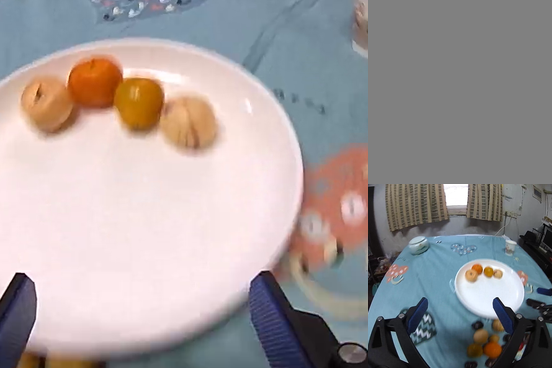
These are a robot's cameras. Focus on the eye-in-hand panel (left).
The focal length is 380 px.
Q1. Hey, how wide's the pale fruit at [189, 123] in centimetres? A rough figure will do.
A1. 4 cm.

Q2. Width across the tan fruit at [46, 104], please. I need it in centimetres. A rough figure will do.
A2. 4 cm.

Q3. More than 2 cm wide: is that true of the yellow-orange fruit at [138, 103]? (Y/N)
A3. Y.

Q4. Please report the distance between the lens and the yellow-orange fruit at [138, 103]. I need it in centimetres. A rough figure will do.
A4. 27 cm.

